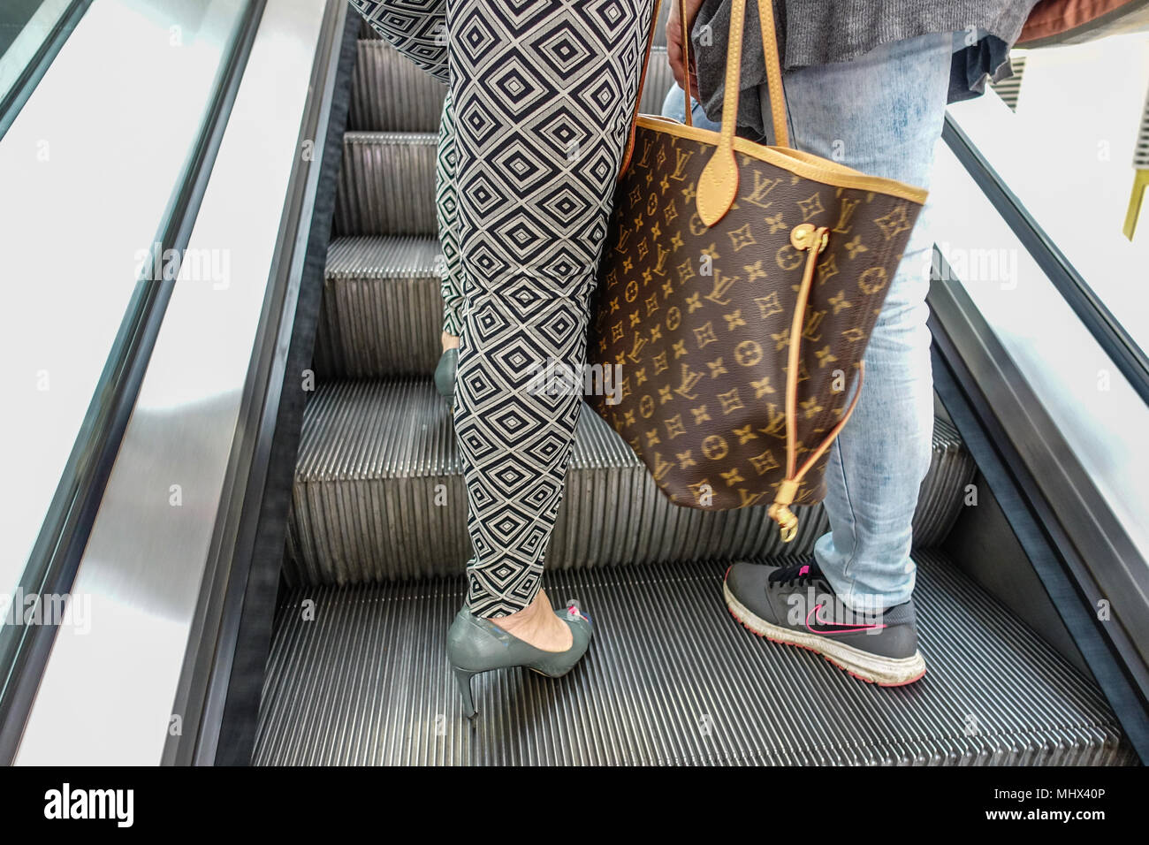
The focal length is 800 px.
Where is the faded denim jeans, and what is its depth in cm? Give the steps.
Location: (897, 355)
Opposite edges: (870, 52), (884, 604)
Size in the image = sqrt((884 - 870)^2 + (604 - 52)^2) = 552 px
Real size: about 55.9 cm
Distance = focal length * real size / size in the image = 800 * 55.9 / 552 = 81.0 cm
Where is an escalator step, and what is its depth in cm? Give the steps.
Location: (666, 681)
Opposite edges: (267, 675), (1101, 696)
Size in the image = sqrt((1101 - 267)^2 + (696 - 675)^2) = 834 px
Real size: about 93.5 cm
Distance = focal length * real size / size in the image = 800 * 93.5 / 834 = 89.7 cm
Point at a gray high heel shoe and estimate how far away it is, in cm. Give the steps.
Location: (506, 650)
Opposite edges: (447, 656), (589, 641)
Size in the image = sqrt((589 - 447)^2 + (656 - 641)^2) = 143 px
Real size: about 15.0 cm
Distance = focal length * real size / size in the image = 800 * 15.0 / 143 = 83.9 cm
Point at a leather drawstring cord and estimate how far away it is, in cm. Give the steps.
Location: (792, 377)
Opposite edges: (789, 540), (812, 228)
Size in the image = sqrt((812 - 789)^2 + (540 - 228)^2) = 313 px
Real size: about 25.2 cm
Distance = focal length * real size / size in the image = 800 * 25.2 / 313 = 64.4 cm
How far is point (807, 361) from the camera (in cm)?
64.6
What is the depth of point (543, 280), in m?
0.696
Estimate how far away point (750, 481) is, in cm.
69.5
